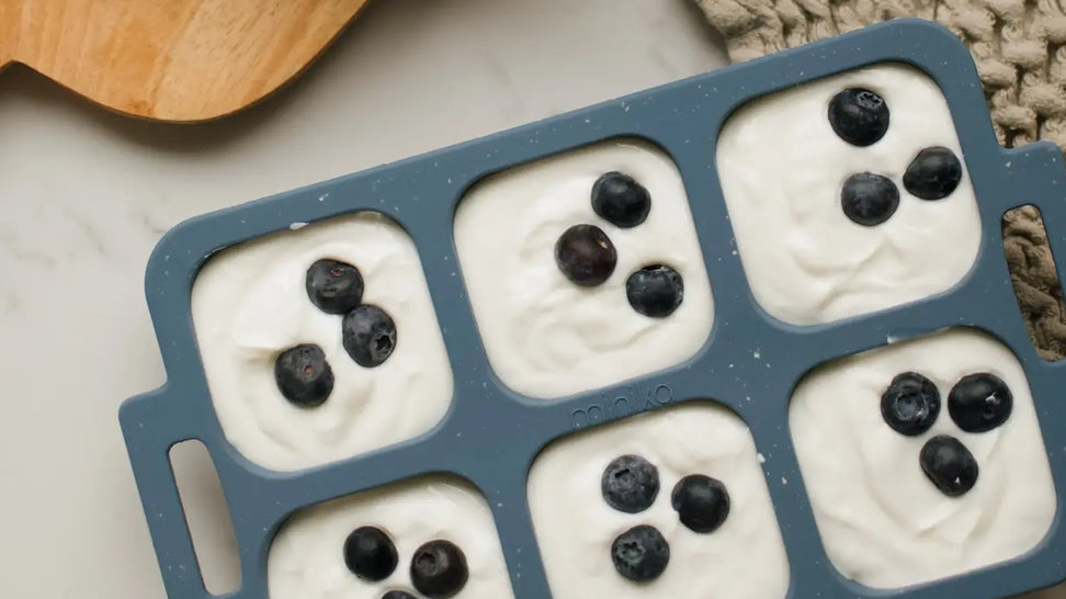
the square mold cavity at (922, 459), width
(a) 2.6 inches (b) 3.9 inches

(a)

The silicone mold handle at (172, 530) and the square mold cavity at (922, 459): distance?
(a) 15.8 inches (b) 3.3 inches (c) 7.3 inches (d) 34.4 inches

(c)

